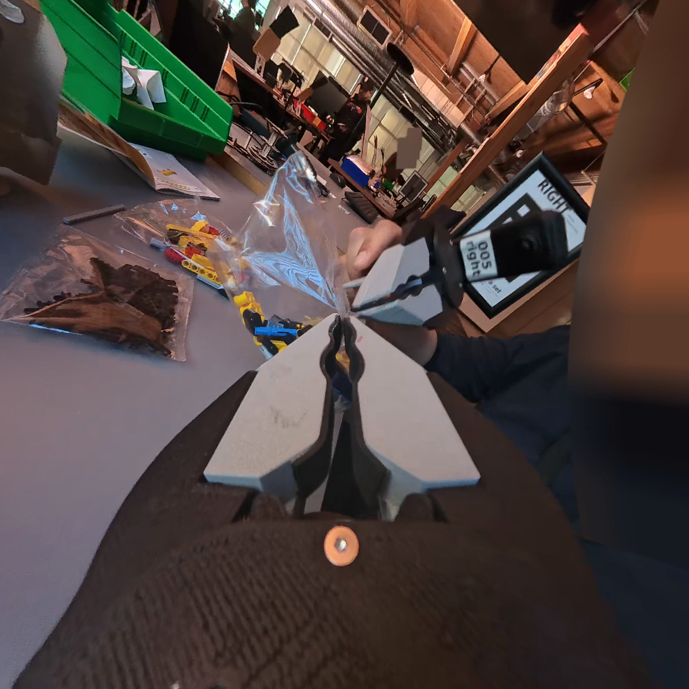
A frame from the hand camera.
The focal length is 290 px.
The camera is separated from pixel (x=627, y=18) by 2.51 m.
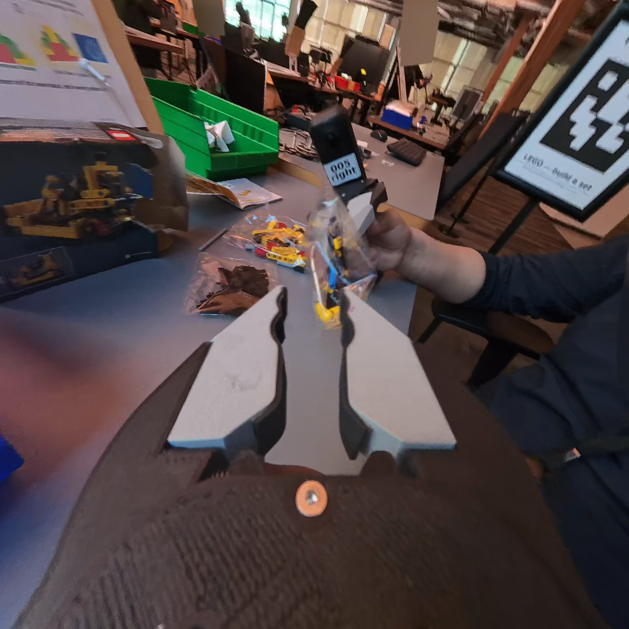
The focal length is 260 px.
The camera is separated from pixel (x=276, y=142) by 0.60 m.
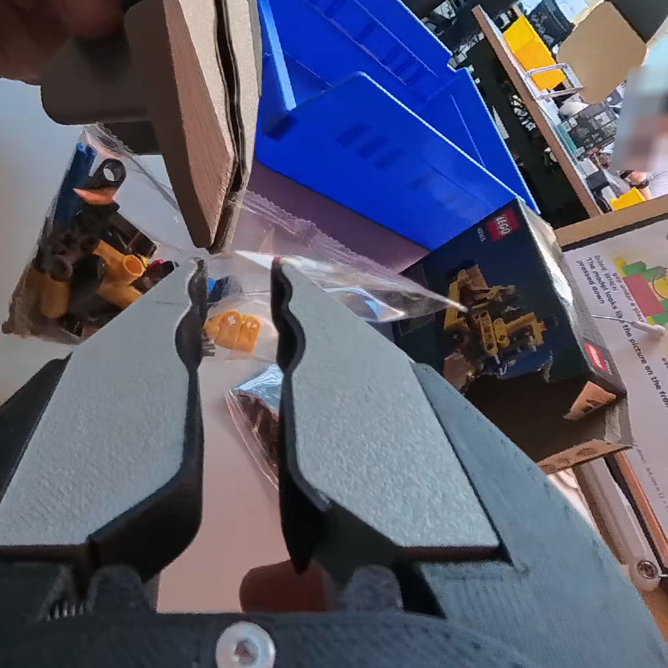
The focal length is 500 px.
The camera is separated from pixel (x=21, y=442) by 0.07 m.
